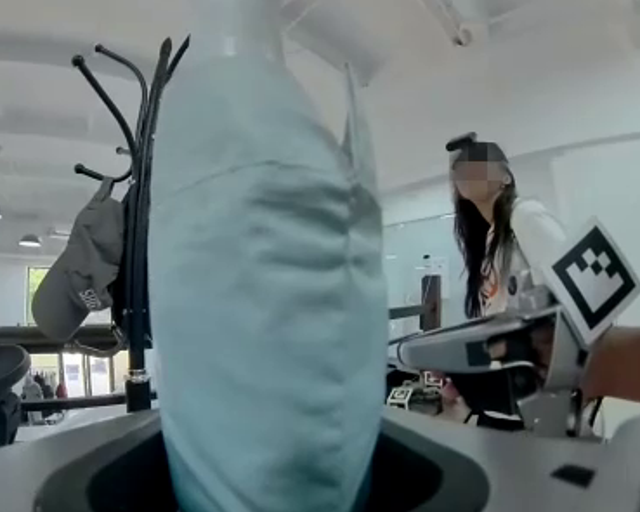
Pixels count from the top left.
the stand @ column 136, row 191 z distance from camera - 0.40 meters
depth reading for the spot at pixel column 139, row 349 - 0.38 meters
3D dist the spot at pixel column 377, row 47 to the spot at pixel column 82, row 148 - 4.52 meters
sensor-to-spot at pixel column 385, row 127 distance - 2.86 meters
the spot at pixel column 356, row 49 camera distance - 2.52 meters
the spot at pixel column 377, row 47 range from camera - 2.50 meters
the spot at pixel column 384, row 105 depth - 2.85 meters
